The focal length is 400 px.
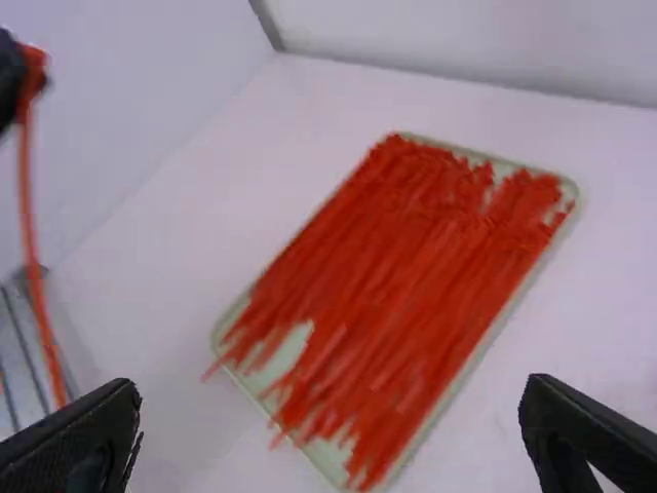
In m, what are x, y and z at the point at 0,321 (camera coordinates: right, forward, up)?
(-0.508, 0.614, -0.109)

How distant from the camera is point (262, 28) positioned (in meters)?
0.804

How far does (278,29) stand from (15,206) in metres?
0.584

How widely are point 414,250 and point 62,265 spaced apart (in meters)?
0.626

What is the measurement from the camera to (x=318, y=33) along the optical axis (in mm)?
747

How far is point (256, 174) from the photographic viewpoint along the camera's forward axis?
24.95 inches

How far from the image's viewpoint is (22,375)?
20.75 inches

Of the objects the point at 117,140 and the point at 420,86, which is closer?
the point at 420,86

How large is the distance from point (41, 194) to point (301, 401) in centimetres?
57.5

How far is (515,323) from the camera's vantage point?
0.364m

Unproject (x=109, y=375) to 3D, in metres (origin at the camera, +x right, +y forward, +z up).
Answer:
(-0.284, 0.515, -0.160)

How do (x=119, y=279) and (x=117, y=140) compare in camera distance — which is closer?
(x=119, y=279)

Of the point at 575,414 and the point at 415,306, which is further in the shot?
the point at 415,306

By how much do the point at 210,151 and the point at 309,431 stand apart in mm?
533

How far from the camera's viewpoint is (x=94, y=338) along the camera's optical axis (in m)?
0.565

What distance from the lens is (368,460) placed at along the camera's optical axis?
341 millimetres

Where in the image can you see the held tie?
(30, 205)

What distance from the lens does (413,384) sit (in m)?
0.359
